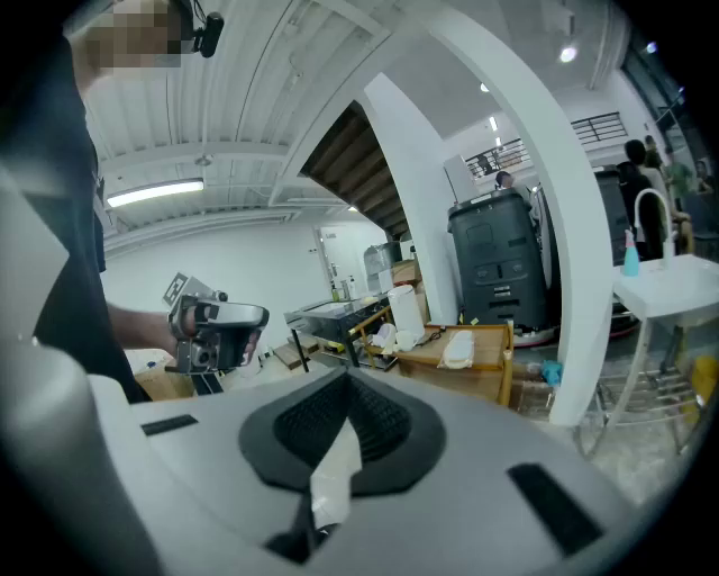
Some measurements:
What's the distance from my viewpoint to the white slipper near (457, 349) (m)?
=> Around 0.54 metres.
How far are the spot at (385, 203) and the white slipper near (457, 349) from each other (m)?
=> Around 2.78 metres.
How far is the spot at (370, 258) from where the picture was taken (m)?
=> Around 2.60 metres.
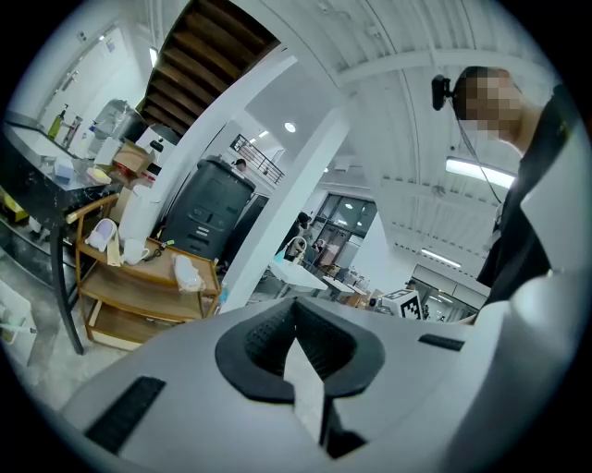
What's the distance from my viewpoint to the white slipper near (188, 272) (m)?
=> Around 0.51 metres.
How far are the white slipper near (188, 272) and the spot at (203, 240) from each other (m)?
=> Around 0.71 metres.
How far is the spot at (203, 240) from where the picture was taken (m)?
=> Around 1.12 metres.
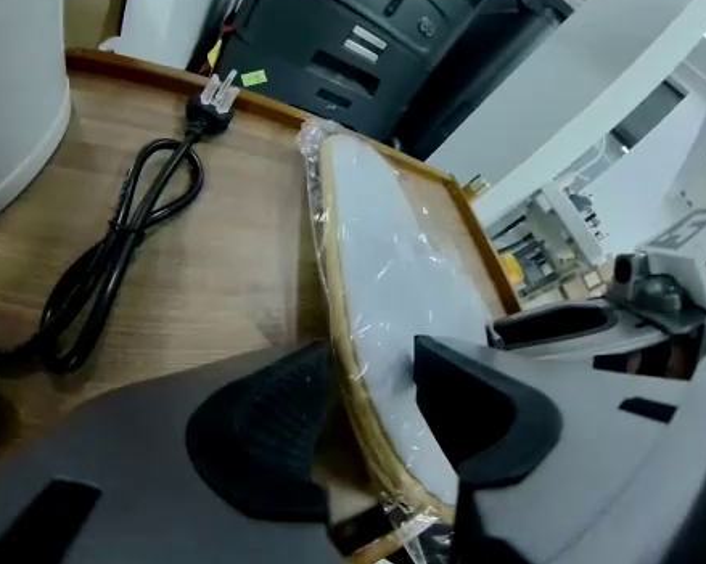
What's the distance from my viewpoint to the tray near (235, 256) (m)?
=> Around 0.13 metres.
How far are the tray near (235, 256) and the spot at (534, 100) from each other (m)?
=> Around 0.72 metres.
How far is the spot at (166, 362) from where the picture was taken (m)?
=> Around 0.09 metres.
